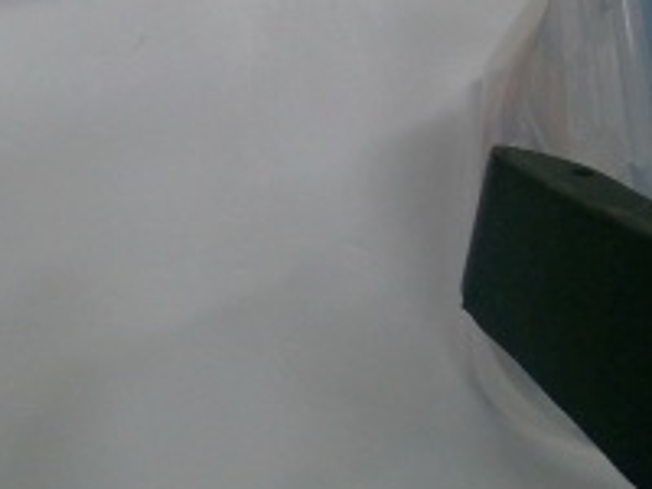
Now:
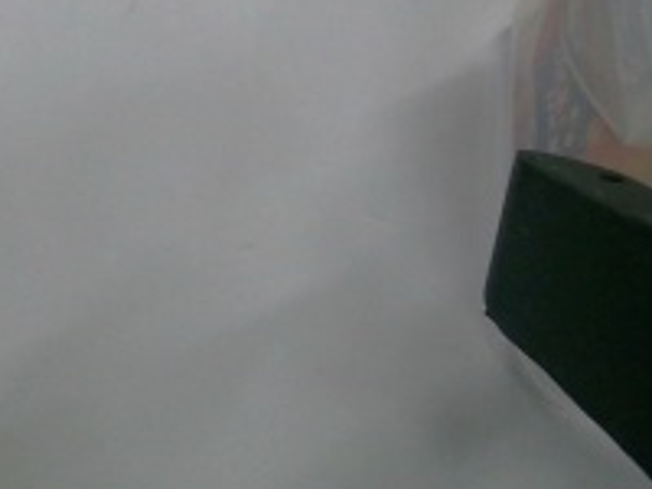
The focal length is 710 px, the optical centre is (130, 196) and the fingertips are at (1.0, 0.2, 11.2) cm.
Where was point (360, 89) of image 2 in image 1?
[345, 128]
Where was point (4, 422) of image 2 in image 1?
[10, 428]
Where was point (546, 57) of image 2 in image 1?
[511, 109]
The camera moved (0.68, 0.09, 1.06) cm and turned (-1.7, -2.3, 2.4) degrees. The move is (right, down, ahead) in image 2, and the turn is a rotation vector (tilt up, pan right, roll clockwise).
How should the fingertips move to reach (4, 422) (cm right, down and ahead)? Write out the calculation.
In image 1: (10, 428)
Lens distortion: small
Corrected for the turn = (10, 428) rotated by (1.7, 2.3, -2.4) degrees = (49, 408)
Parallax in x = 49 - 4 = 45 px
Pixels from centre = 49 - 130 = -81 px
Depth = (focal length * move right - pixels from centre * move ahead) / parallax = (710 * 0.68 - (-81) * 1.06) / 45 = (482.8 - (-85.86)) / 45 = 568.66 / 45 = 12.6 cm
Right of the camera = (x - centre x) * depth / focal length = (4 - 130) * 12.6 / 710 = -2.2 cm
Down from the camera = (y - centre y) * depth / focal length = (422 - 196) * 12.6 / 710 = 4.0 cm
Offset = (right, down, depth) - fingertips = (-2.2, 4.0, 12.6) - (1.0, 0.2, 11.2) = (-3.2, 3.8, 1.4) cm
If I closed now, would that point be between the fingertips? no
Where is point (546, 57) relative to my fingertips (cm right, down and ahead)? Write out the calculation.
In image 1: (511, 109)
Lens distortion: small, but the parallax is too slight for a reliable depth
Depth by eye: about 17.1 cm
Right of the camera = (x - centre x) * depth / focal length = (546 - 130) * 17.1 / 710 = 10.0 cm
Down from the camera = (y - centre y) * depth / focal length = (57 - 196) * 17.1 / 710 = -3.3 cm
Offset = (right, down, depth) - fingertips = (10.0, -3.3, 17.1) - (1.0, 0.2, 11.2) = (9.0, -3.5, 5.9) cm
If I closed now, would that point be between the fingertips? no
